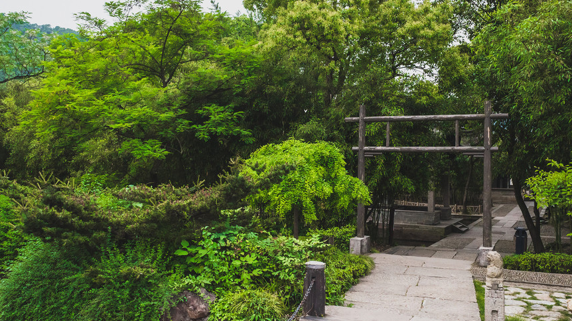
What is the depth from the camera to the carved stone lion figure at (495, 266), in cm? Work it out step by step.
Opposite edges: (495, 251), (493, 278)
Physical size parallel to the image plane ≈ 33.8 cm
Apparent size = √((495 − 493)² + (278 − 251)²) = 27 px
Focal length ≈ 470 px
Distance from the camera = focal length × physical size ÷ apparent size = 470 × 33.8 ÷ 27 = 588.4 cm
